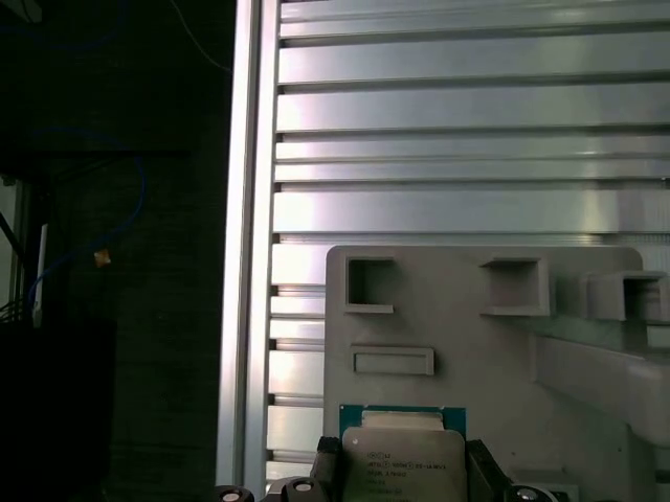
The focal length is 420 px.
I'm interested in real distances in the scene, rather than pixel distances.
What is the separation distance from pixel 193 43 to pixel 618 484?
4.908ft

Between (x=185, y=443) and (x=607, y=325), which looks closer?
(x=607, y=325)

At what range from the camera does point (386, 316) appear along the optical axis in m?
0.293

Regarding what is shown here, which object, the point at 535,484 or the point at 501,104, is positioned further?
the point at 501,104

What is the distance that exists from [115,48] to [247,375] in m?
1.447

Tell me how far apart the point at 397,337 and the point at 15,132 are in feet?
5.228

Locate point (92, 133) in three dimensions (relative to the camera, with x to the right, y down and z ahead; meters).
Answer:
(-0.781, -0.401, 1.325)

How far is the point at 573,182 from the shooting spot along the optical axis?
0.307 metres

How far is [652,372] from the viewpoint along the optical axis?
159 millimetres

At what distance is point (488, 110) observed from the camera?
1.049 feet

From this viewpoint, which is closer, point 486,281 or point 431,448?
point 431,448

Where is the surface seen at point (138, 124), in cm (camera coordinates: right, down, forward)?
(-62.7, -42.4, 131.6)

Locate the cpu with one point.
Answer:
[403, 460]

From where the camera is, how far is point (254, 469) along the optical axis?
12.08 inches

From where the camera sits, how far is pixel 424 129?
325 mm

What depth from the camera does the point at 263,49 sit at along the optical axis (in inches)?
13.92

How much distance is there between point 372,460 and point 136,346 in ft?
4.204

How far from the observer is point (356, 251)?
0.304 meters
